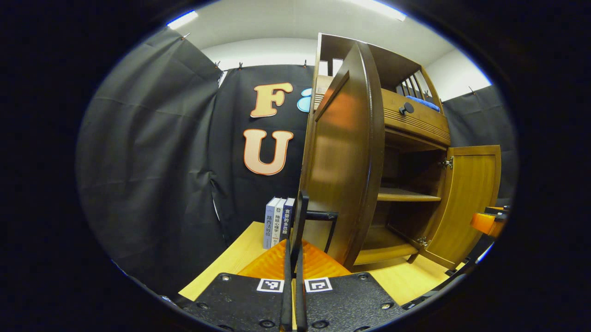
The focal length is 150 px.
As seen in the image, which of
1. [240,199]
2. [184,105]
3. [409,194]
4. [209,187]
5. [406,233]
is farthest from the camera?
[240,199]

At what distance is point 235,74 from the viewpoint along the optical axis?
0.903 metres

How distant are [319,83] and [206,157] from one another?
32.59 inches

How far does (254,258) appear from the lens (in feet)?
1.439

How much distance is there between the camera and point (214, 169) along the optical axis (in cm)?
87.9

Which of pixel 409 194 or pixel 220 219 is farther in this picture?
pixel 220 219

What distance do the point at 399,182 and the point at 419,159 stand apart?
7.50 inches

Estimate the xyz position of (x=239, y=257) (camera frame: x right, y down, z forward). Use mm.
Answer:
(-203, 373, 422)

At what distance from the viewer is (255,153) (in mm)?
884

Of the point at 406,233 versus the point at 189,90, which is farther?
the point at 189,90

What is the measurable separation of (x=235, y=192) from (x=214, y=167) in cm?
24.3

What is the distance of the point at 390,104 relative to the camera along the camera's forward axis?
32.9cm

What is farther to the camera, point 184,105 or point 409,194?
point 184,105

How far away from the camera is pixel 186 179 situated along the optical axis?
68.1cm

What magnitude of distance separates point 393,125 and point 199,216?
3.534 feet

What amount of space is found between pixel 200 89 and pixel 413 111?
1.115 metres

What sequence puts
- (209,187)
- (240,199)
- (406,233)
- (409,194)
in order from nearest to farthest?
(409,194)
(406,233)
(209,187)
(240,199)

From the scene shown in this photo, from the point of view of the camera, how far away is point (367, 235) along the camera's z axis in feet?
1.919

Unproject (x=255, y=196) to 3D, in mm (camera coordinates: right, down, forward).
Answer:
(-256, 206, 916)

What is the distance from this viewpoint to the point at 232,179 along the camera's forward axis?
933 mm

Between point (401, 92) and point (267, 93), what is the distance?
0.881m

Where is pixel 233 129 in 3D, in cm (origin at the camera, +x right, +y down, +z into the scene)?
(-41.6, -30.6, 91.7)

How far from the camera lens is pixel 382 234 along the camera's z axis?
0.586 m
